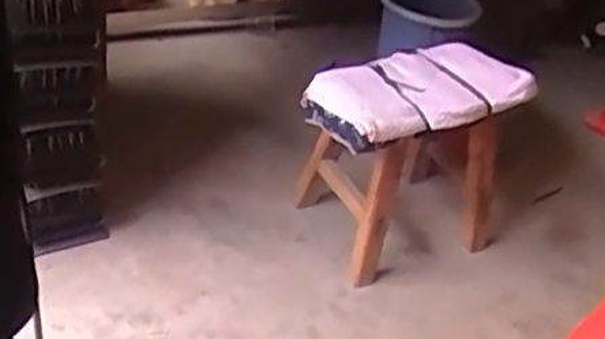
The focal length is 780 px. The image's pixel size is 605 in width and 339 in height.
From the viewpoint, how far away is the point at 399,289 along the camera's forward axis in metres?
1.46

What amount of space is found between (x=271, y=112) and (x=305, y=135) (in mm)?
296

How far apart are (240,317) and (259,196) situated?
0.32 metres

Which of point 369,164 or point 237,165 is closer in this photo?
point 369,164

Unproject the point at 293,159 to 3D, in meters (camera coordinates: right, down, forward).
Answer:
(-0.019, -0.020, 1.657)

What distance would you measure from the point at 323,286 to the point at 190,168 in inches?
17.44

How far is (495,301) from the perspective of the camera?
1.53 m

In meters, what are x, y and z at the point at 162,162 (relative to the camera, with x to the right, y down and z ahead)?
(-0.314, -0.015, 1.757)

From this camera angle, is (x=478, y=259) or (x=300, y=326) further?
(x=478, y=259)

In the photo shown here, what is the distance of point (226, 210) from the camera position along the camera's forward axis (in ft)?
5.22

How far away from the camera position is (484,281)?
5.210 feet

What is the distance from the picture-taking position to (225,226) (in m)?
1.56

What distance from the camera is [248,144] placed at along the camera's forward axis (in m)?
1.78

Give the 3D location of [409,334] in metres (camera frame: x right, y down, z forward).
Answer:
(0.191, 0.295, 1.396)

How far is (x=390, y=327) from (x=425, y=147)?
1.400ft

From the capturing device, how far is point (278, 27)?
228.8 centimetres

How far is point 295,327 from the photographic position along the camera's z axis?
1.39 meters

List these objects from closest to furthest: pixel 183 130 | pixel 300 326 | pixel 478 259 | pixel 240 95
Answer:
pixel 300 326 < pixel 478 259 < pixel 183 130 < pixel 240 95

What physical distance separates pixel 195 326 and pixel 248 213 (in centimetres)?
30.7

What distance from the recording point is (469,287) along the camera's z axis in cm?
159.4

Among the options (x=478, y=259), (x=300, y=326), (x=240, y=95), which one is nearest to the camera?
(x=300, y=326)

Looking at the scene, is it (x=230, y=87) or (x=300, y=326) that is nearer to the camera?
(x=300, y=326)

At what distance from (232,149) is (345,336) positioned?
23.15 inches
